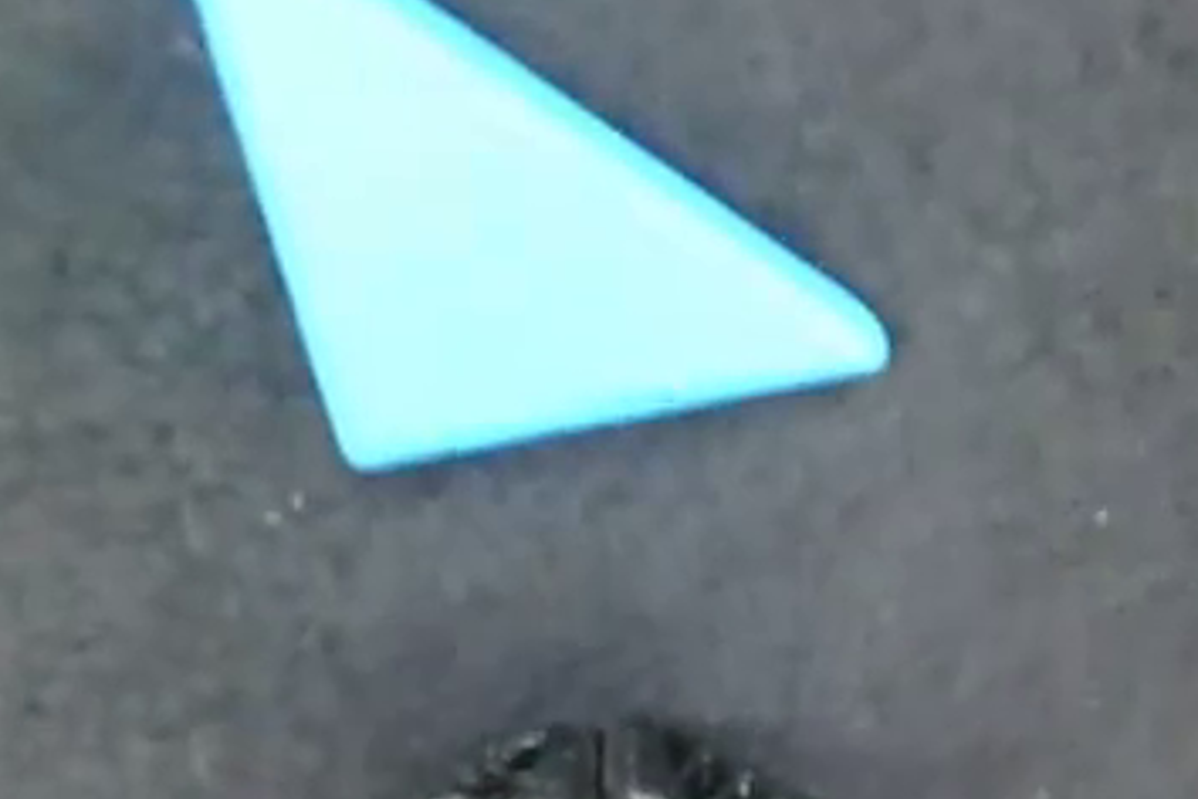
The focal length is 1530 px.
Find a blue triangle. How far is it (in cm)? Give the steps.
Location: (478, 211)
Edges: (322, 396), (541, 79)
Apparent span = √((541 - 322)² + (396 - 79)²) = 385 px
Actual span ≈ 2.9 cm
Distance from the camera = focal length × actual span / apparent span = 1530 × 2.9 / 385 = 11.5 cm
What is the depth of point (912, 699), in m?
0.14
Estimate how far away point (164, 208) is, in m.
0.11
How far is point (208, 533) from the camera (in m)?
0.12
